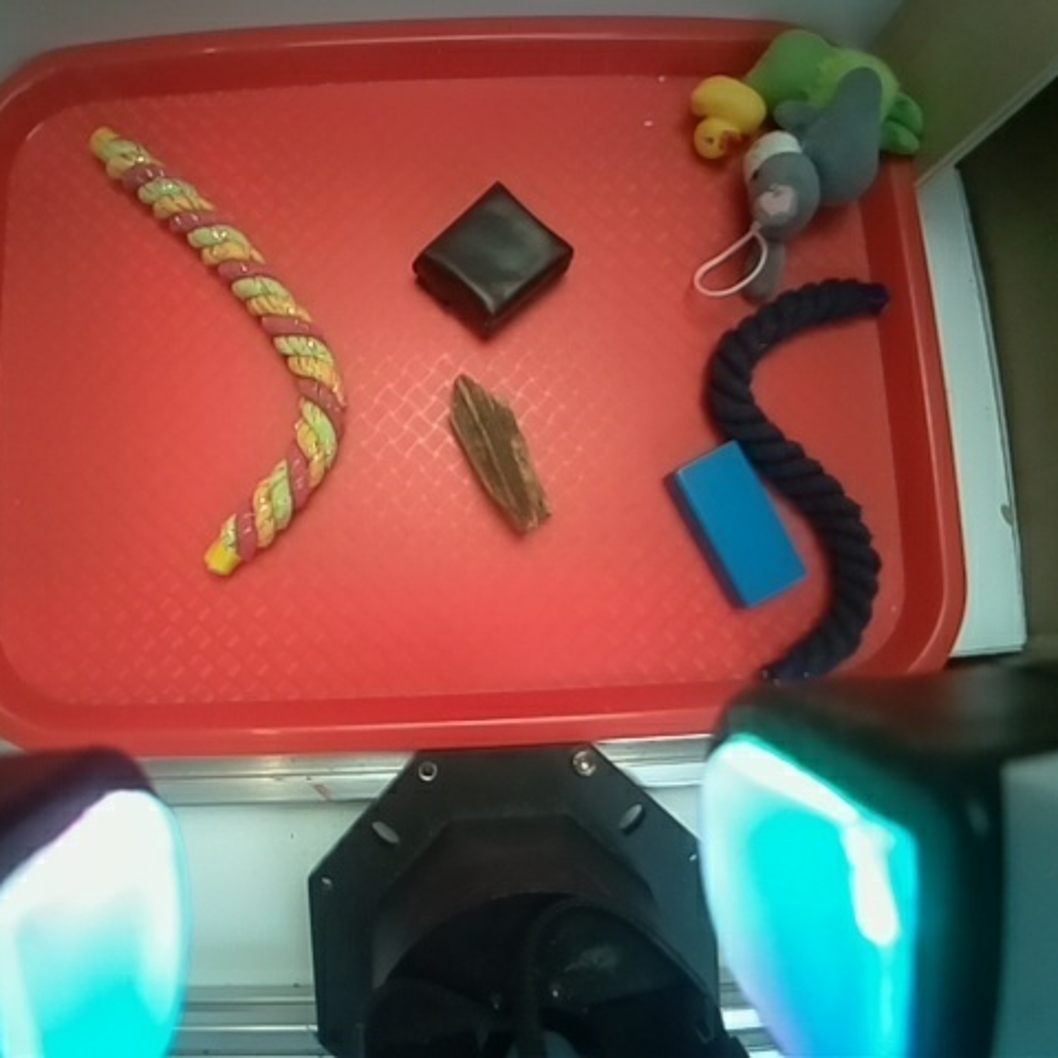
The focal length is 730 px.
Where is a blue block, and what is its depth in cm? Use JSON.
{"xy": [739, 521], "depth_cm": 28.5}
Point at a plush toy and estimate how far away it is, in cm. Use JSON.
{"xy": [814, 120], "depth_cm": 28.0}
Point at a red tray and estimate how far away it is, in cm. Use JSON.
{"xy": [441, 664], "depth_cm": 28.6}
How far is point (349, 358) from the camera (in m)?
0.296
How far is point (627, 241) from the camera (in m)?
0.304
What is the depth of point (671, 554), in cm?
29.3
